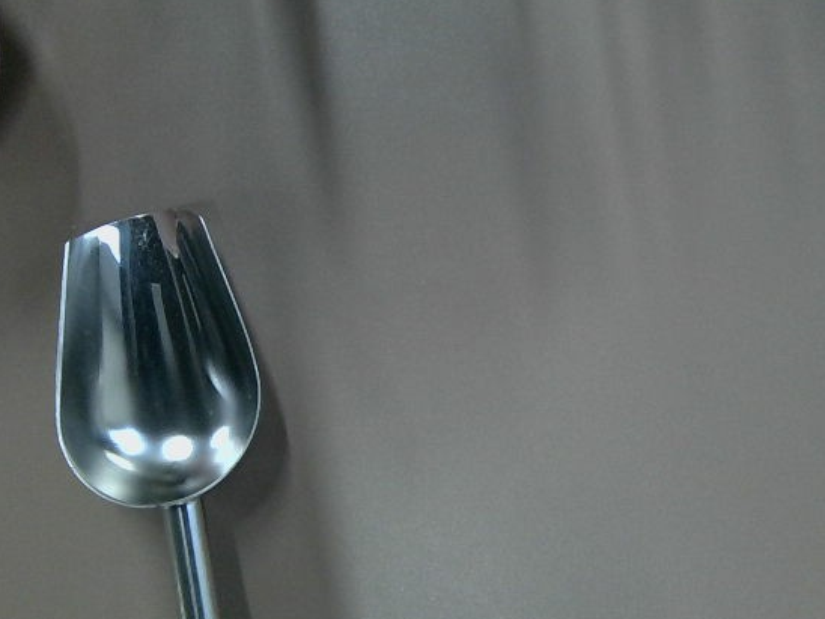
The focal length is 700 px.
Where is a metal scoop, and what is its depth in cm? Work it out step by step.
Location: (158, 384)
Edges: (65, 452), (240, 457)
Size in the image = √((240 - 65)² + (457 - 452)²) = 175 px
Real size ≈ 8.0 cm
Distance = focal length · real size / size in the image = 700 · 8.0 / 175 = 32.0 cm
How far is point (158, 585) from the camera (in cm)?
36.8
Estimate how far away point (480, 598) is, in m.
0.367
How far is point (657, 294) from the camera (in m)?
0.362
